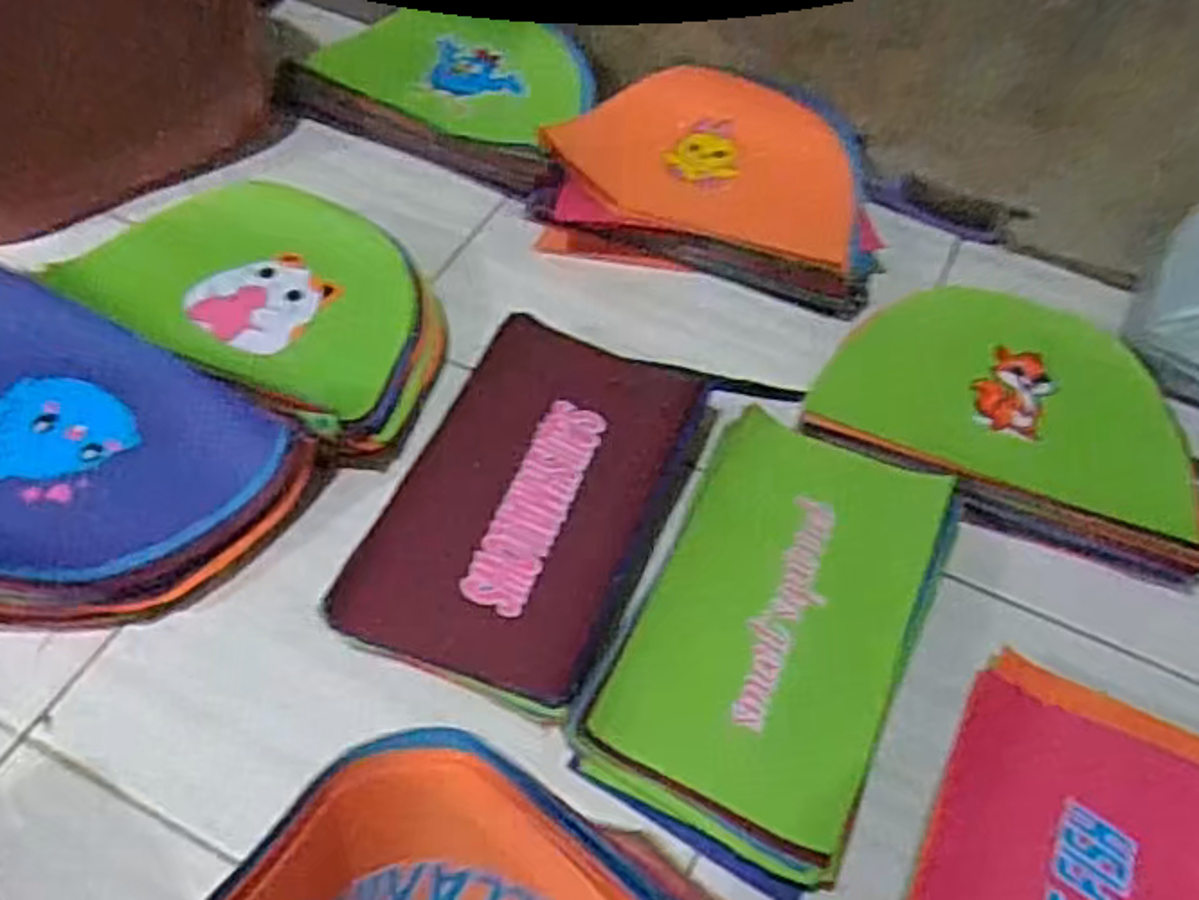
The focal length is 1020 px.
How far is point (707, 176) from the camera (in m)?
0.92
